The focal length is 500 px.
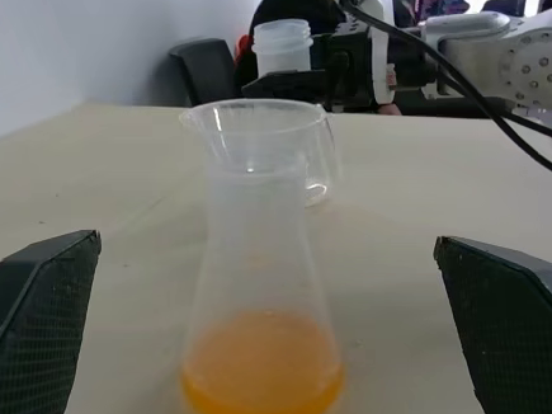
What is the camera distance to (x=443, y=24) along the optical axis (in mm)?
367

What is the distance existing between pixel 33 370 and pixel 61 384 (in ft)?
0.04

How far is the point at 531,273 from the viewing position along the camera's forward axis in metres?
0.08

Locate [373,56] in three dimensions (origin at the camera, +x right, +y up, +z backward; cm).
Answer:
(6.9, 10.8, -36.7)

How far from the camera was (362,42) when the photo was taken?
0.37m

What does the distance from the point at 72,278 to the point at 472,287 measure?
0.07 m

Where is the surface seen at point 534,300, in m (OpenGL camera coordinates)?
(0.037, -0.013, -0.074)

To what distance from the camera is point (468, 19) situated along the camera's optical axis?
1.190ft

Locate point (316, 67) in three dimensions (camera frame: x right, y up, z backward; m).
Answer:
(0.030, 0.107, -0.390)

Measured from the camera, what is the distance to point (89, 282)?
0.09 m

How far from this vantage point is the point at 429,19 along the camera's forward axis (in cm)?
37.6

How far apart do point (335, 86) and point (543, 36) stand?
0.14 m

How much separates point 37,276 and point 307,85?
34.3 cm

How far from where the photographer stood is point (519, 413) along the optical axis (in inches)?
2.98

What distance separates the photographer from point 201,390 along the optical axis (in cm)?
26.2

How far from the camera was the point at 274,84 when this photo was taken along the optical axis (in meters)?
0.40

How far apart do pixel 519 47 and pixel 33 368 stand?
0.36 metres

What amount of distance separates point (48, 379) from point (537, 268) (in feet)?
0.25
